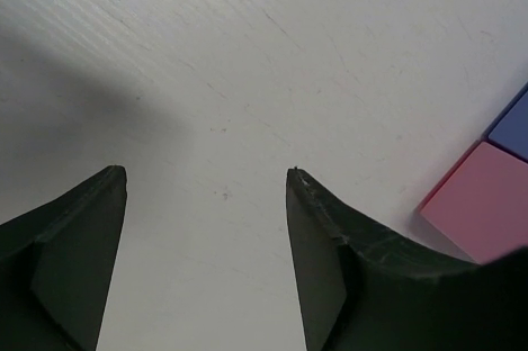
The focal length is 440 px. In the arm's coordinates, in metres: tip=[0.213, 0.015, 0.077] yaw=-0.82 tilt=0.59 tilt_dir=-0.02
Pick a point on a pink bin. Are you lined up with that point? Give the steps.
Pink bin: pixel (499, 201)
Where the gripper would land: (147, 103)
Gap right in the picture ≈ 0.222 m
Gap up in the picture ≈ -0.095 m
Picture right, in the arm's axes = (cos(yaw), sin(yaw)) = (cos(-0.82), sin(-0.82)) = (0.682, -0.731)
Picture up, in the arm's axes = (-sin(yaw), cos(yaw)) = (0.731, 0.682)
Move = gap right × picture right + gap up × picture up = 0.222 × (0.682, -0.731) + (-0.095) × (0.731, 0.682) = (0.082, -0.227) m
New position = tip + move = (0.213, 0.015) + (0.082, -0.227) = (0.295, -0.212) m
Length of the move = √(0.082² + (-0.227)²) = 0.241 m
Lined up (within 0.02 m)? 0.241 ≥ 0.02, so no
